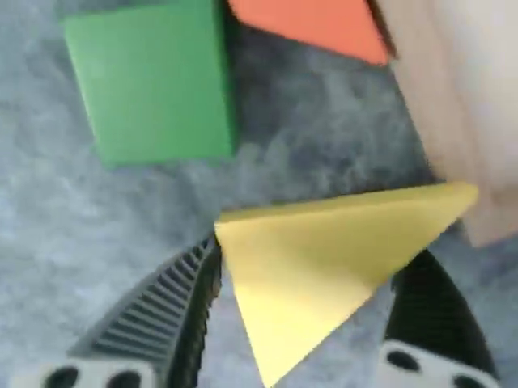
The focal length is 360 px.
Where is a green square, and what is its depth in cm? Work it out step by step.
Position in the image: (150, 64)
Endpoints: (82, 93), (226, 75)
Apparent size = √((226 - 82)² + (93 - 75)²) = 145 px
Actual size ≈ 3.2 cm
Distance from the camera = focal length × actual size / apparent size = 360 × 3.2 / 145 = 7.9 cm
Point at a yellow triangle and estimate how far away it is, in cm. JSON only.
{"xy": [306, 263], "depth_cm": 10.6}
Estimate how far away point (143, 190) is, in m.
0.105
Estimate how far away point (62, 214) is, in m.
0.108
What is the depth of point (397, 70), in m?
0.089
